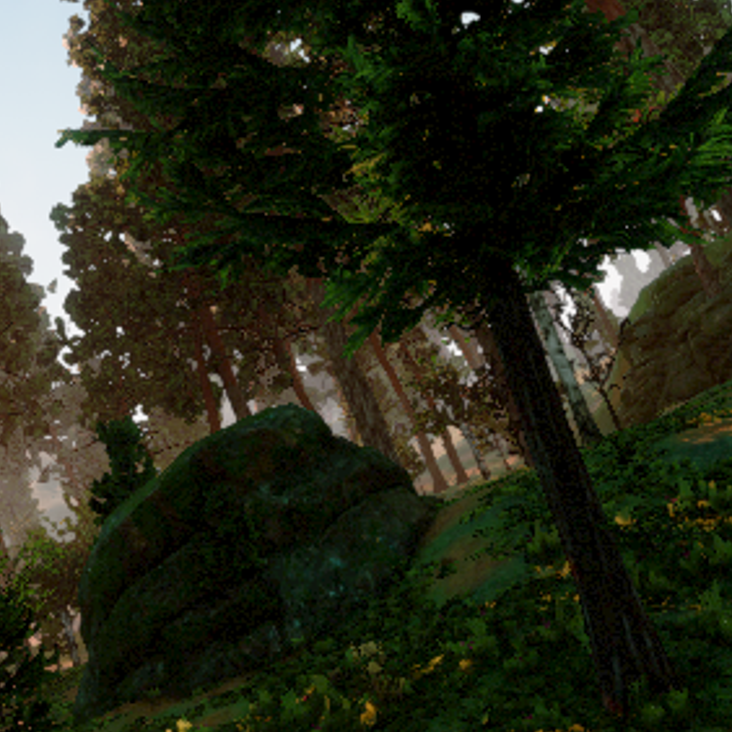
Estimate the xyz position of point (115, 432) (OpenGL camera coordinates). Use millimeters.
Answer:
(-6788, -1695, -22007)

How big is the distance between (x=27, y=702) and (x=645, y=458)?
2166 centimetres

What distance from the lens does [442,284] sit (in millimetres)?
6635

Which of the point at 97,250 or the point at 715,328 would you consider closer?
the point at 715,328

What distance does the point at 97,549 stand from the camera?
18470mm

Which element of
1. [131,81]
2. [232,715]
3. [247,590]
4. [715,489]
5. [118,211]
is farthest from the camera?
[118,211]

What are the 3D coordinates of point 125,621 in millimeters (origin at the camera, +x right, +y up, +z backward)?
(-5215, -5392, -17945)

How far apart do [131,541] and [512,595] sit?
9.21m

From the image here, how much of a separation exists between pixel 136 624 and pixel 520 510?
8358 millimetres

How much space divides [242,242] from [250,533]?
29.8 ft

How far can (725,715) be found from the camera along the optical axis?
7067mm

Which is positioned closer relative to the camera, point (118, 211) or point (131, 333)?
point (118, 211)

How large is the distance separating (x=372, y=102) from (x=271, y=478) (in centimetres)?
1448

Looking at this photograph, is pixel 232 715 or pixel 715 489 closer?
pixel 715 489

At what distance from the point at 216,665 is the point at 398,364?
6318 centimetres

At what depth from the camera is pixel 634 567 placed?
11314 mm

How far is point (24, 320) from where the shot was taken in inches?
1975

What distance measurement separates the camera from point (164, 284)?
1540 inches

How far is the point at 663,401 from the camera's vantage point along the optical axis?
43.0 meters

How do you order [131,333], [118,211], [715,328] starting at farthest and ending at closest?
[131,333], [715,328], [118,211]

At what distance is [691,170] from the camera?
432 cm

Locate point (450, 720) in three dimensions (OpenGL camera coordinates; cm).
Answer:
(78, -344, -859)

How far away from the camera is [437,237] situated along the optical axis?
5.64 m
